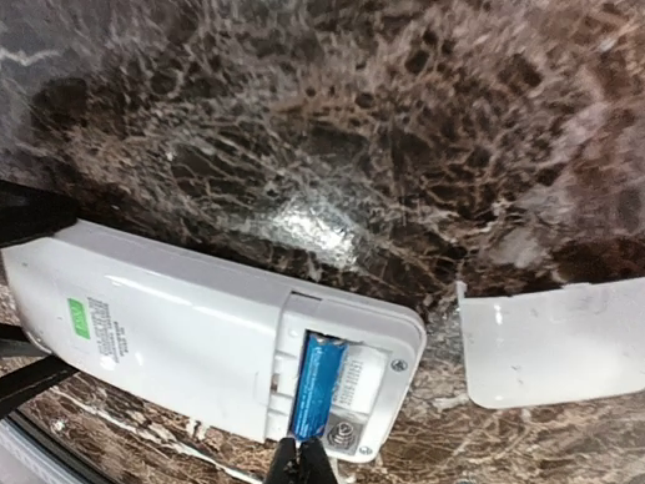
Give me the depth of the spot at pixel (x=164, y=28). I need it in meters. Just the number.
0.091
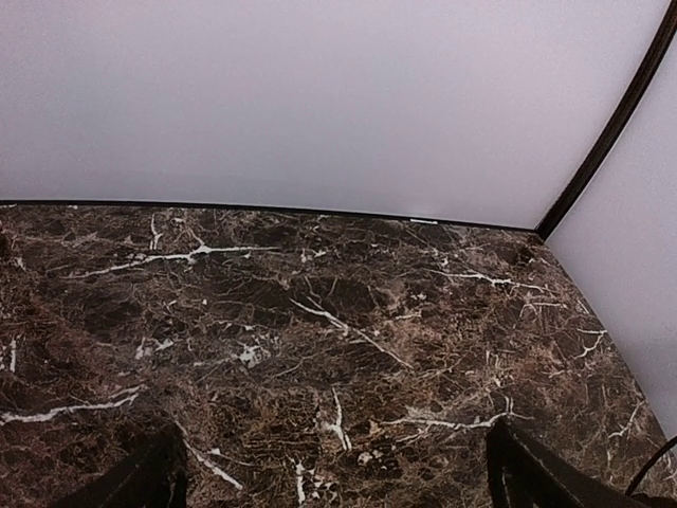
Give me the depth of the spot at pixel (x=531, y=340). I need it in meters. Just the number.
0.510
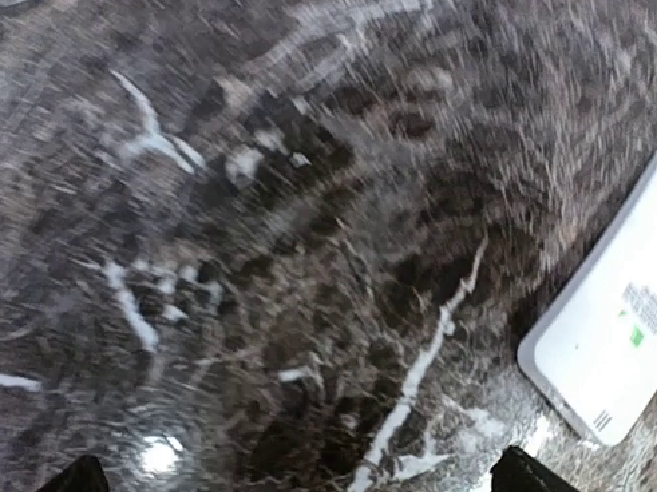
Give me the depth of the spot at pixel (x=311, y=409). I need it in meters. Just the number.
0.154
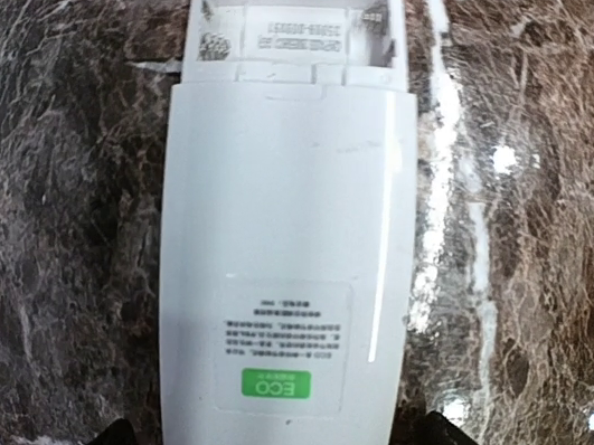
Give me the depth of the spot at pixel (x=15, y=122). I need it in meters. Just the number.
0.095
